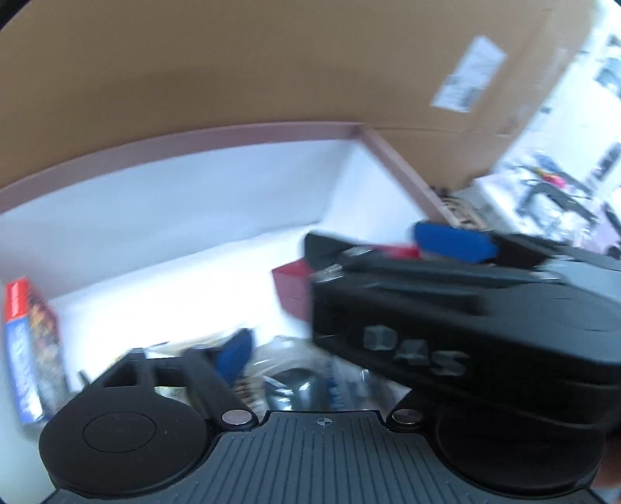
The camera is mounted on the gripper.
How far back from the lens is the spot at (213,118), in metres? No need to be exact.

0.13 m.

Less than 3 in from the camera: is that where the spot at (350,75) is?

No

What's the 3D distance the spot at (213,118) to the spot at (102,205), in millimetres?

About 76 mm apart.

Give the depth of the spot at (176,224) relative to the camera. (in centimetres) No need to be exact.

Looks like 17 cm.

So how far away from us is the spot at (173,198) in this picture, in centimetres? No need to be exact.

15 cm from the camera.

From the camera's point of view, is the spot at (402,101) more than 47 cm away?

No

